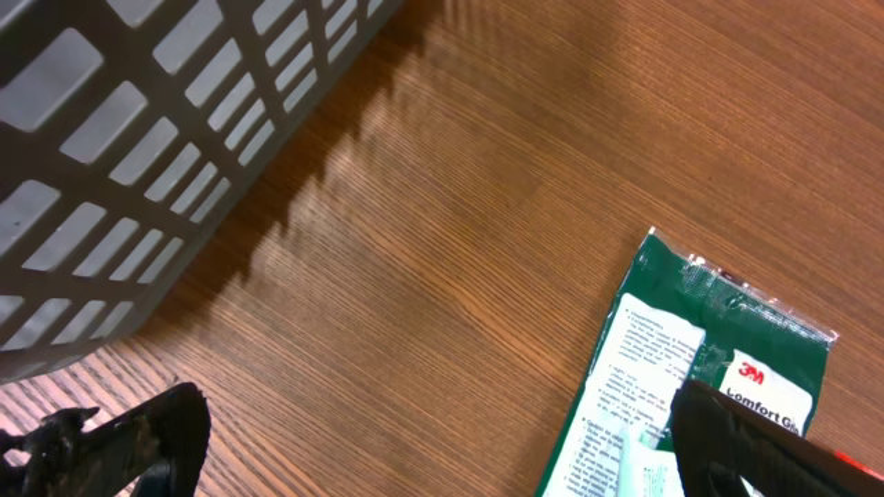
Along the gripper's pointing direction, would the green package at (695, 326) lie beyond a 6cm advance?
Yes.

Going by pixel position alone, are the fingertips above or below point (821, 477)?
Above.

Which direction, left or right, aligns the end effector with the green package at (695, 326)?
Right.

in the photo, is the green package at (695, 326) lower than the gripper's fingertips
No.

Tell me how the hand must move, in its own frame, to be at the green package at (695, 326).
15.0cm to the right, then 8.6cm down, then 14.8cm forward.

